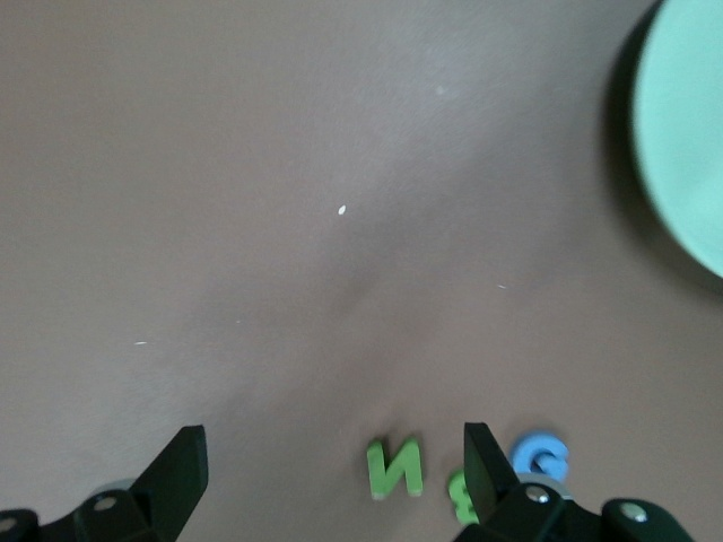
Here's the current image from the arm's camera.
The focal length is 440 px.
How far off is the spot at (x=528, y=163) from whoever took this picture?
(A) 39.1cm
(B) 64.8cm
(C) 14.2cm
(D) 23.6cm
(D)

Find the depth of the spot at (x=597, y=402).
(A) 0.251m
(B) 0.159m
(A)

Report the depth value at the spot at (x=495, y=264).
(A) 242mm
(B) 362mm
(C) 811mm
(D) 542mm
(A)

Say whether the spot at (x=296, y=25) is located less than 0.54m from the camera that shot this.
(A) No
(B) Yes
(B)

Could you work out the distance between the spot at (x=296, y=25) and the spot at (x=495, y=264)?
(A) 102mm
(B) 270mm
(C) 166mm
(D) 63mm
(C)

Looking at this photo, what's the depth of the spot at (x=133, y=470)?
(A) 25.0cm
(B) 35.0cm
(A)

